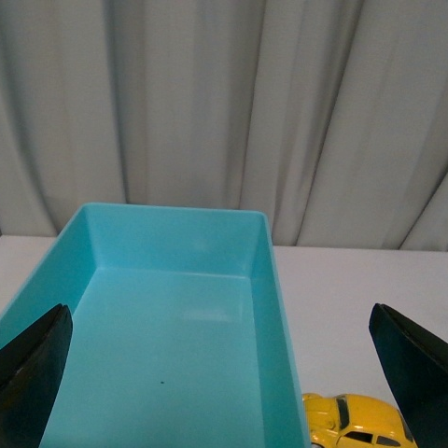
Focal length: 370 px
How far apart are the jaw tips and the yellow beetle toy at pixel (354,422)?
approx. 10.7 inches

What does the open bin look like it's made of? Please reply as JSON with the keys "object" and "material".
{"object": "open bin", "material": "plastic"}

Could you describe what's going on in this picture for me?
An empty teal bin sits on a pale tabletop, with a small yellow toy car beside it on the right. Light grey curtains hang behind the table, and two dark gripper fingers reach in from the left and right edges.

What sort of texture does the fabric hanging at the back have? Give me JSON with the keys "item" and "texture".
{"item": "curtain", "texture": "soft vertical folds"}

